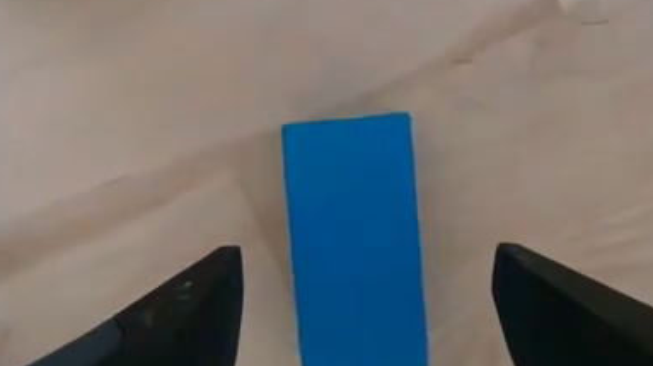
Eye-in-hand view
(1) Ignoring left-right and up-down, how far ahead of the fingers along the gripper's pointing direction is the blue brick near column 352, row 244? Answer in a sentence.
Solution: The along-axis distance from the fingertips to the blue brick near column 352, row 244 works out to 1.2cm.
